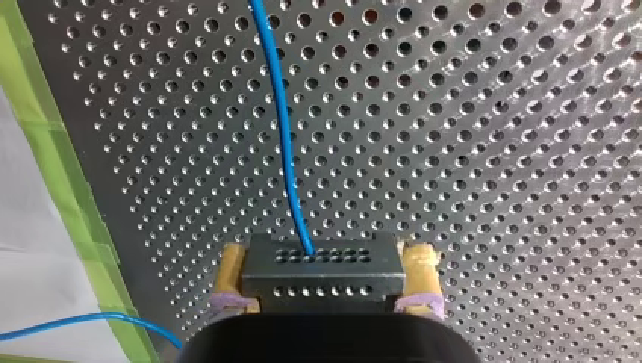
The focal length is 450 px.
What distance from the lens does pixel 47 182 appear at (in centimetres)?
39.6

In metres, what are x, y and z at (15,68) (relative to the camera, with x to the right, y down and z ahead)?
(-0.224, -0.092, 0.333)

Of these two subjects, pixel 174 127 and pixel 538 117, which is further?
pixel 174 127

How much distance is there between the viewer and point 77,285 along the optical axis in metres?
0.48

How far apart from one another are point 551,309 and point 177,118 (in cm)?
34.0

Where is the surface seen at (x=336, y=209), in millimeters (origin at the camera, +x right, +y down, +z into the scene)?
(11, 12, 361)

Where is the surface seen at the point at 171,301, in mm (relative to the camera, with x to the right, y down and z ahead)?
(-155, 110, 468)

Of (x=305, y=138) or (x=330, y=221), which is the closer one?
(x=305, y=138)

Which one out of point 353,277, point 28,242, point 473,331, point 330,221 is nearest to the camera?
point 353,277

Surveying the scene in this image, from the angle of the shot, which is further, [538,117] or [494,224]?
[494,224]

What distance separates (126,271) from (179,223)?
0.10 meters

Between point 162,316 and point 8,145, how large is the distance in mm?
220

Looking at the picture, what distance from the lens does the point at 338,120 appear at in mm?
315

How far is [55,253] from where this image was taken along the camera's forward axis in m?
0.46

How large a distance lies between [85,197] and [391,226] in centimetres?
26.5

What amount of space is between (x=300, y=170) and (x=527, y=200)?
166mm

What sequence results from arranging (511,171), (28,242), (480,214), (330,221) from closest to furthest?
1. (511,171)
2. (480,214)
3. (330,221)
4. (28,242)

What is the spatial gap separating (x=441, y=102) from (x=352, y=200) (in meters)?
0.10

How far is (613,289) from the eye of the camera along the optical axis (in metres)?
0.36

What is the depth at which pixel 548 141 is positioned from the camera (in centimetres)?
29.9

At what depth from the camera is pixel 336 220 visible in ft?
1.21

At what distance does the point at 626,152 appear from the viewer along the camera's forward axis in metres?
0.29

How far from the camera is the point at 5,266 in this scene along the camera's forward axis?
19.49 inches
